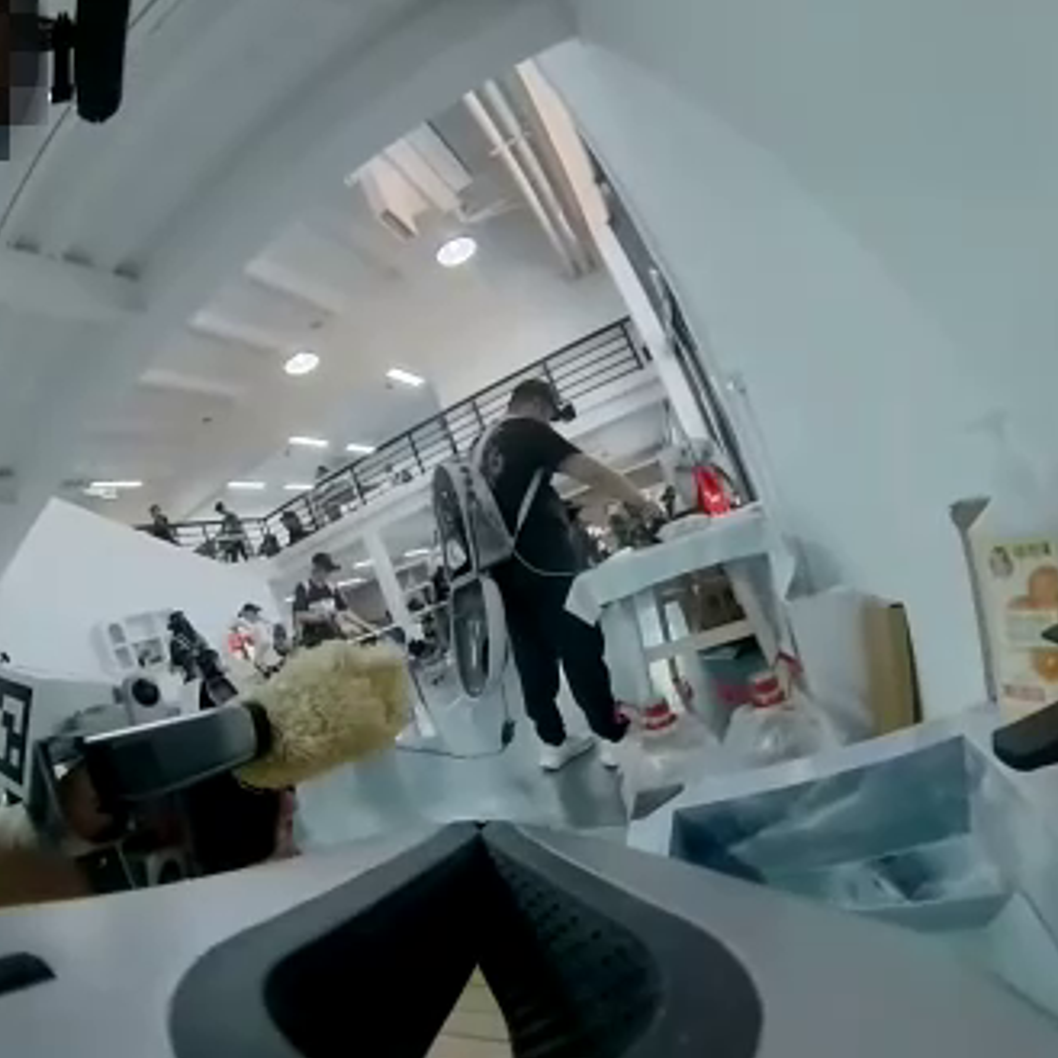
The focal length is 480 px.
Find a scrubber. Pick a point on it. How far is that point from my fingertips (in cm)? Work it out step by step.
Where the fingertips would meet: pixel (462, 815), depth ≈ 10.7 cm
Scrubber: pixel (319, 709), depth ≈ 18.0 cm
Forward = object depth - fingertip depth = 18.0 - 10.7 = 7.3 cm
Right of the fingertips ≈ -6.0 cm
Down from the fingertips ≈ -0.5 cm
Distance = sqrt(forward^2 + right^2 + down^2) = sqrt(7.3^2 + (-6.0)^2 + (-0.5)^2) = 9.5 cm
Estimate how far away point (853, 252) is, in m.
0.556
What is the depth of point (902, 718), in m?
0.913
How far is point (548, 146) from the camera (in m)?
3.903
